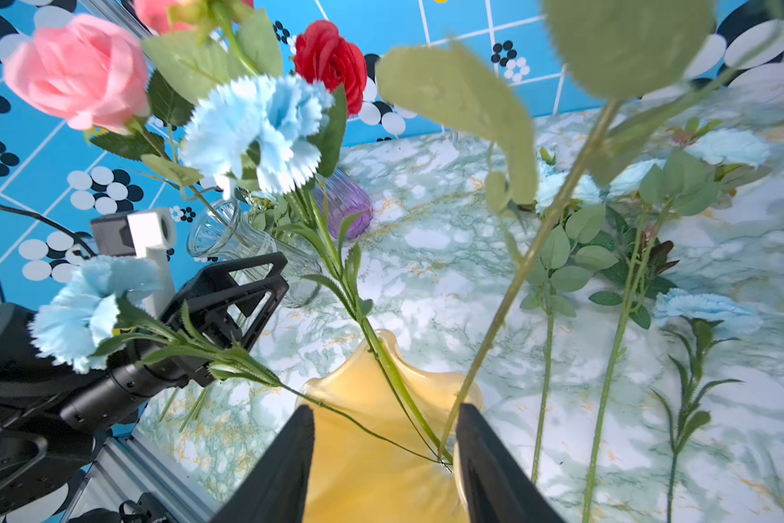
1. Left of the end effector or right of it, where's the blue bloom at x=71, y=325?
left
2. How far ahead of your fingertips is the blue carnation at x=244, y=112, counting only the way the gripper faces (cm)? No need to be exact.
7 centimeters
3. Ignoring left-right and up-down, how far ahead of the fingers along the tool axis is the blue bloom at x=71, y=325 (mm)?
57 millimeters
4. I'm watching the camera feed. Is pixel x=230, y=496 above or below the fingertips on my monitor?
below
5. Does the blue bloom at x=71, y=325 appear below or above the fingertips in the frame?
above
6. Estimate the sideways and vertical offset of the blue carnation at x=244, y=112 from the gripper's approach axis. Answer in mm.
55 millimeters left, 82 millimeters up
